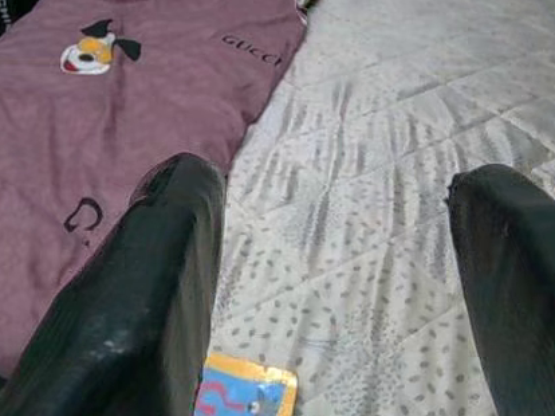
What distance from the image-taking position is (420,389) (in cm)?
44.0

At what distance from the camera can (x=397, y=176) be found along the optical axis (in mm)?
616

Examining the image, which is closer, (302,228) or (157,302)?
(157,302)

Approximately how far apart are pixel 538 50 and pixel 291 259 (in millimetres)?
595

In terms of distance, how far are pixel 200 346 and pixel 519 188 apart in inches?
2.12

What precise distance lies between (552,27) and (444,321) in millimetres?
673

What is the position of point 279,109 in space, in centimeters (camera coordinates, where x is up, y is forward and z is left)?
(12.8, 70.0, -0.2)

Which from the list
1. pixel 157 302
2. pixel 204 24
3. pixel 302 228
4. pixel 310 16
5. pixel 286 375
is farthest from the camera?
pixel 310 16

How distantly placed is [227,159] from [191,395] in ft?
1.756

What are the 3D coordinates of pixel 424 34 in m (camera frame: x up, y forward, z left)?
(0.284, 0.863, -0.240)

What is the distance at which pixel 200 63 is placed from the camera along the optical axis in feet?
2.392

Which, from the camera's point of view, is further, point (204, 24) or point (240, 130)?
point (204, 24)

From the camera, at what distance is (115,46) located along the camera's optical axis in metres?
0.742

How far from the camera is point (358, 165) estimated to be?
62.7 cm

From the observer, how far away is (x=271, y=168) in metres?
0.619

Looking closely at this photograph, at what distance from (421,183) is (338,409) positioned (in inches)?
11.02

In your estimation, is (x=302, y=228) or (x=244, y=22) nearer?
(x=302, y=228)

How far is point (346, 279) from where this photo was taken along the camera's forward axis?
514 millimetres

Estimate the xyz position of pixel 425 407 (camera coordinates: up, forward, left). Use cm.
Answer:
(-15.2, 43.0, -11.4)

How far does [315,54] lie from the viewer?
2.639ft

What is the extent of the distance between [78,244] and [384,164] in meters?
0.342

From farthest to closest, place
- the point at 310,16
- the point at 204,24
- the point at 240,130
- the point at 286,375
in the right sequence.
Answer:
the point at 310,16 → the point at 204,24 → the point at 240,130 → the point at 286,375

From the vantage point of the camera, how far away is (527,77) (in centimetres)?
78.0
